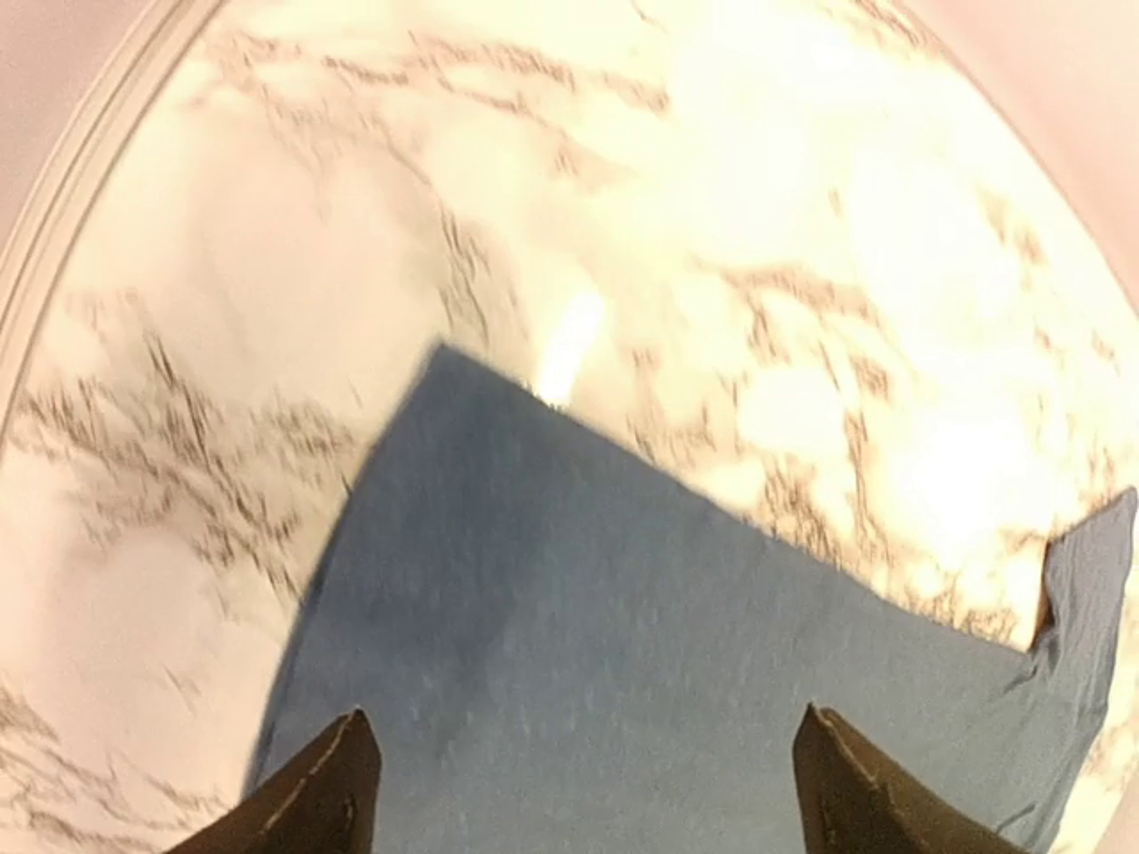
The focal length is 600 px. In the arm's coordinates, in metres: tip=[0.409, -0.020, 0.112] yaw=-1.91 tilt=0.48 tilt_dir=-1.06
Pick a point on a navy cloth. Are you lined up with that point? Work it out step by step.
Navy cloth: pixel (582, 659)
Where the gripper would land: (483, 580)
Offset right in the image ≈ 0.034 m
Offset up in the image ≈ -0.034 m
Image right, in the arm's axes = (cos(yaw), sin(yaw)) = (cos(-1.91), sin(-1.91)) = (-0.333, -0.943)
Image up, in the arm's axes = (-sin(yaw), cos(yaw)) = (0.943, -0.333)
Move = offset right × image right + offset up × image up = 0.034 × (-0.333, -0.943) + (-0.034) × (0.943, -0.333) = (-0.043, -0.021) m
New position = tip + move = (0.409, -0.020) + (-0.043, -0.021) = (0.366, -0.041) m
Length of the move = √((-0.043)² + (-0.021)²) = 0.048 m
Lined up (within 0.02 m)? 0.048 ≥ 0.02, so no
